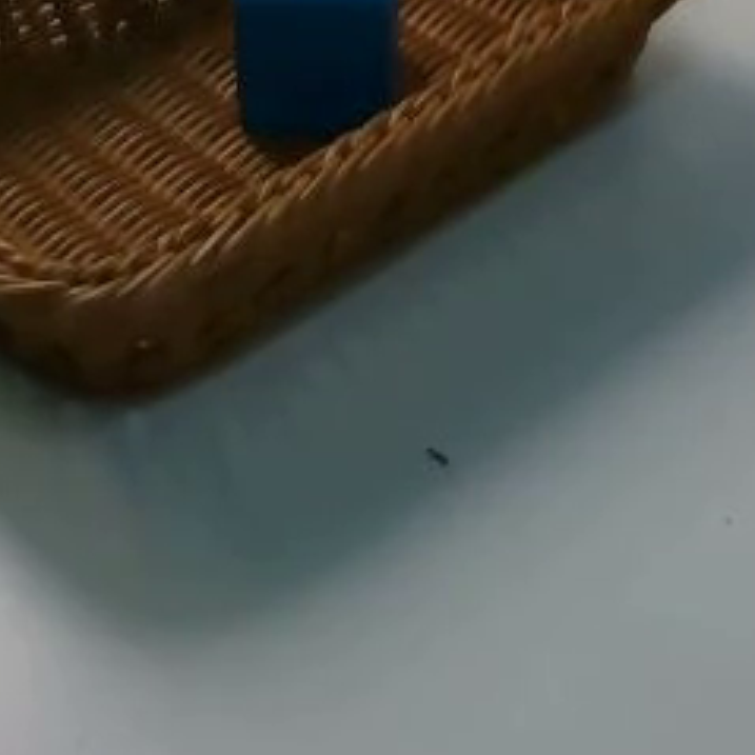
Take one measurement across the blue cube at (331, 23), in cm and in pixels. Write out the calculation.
Actual size ≈ 5.0 cm
Endpoints: (235, 23), (396, 23)
Size in the image = 396 − 235 = 161 px
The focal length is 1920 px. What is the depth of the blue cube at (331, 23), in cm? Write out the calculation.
Distance from the camera = focal length × actual size / size in the image = 1920 × 5.0 / 161 = 59.6 cm
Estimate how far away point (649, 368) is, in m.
0.569
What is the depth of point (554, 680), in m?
0.491
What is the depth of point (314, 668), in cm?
49.7
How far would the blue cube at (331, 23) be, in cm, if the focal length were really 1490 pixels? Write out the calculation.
Distance from the camera = focal length × actual size / size in the image = 1490 × 5.0 / 161 = 46.3 cm
